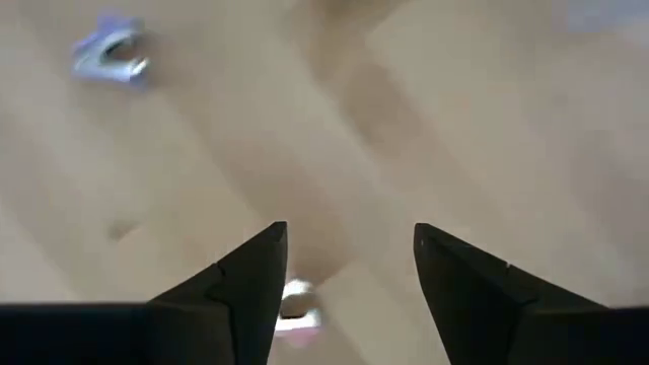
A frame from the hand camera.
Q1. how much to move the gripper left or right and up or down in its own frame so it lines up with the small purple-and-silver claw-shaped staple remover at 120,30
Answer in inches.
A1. 5.7 to the left, then 2.9 up

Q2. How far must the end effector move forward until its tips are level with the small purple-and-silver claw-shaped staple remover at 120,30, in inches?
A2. 5.6

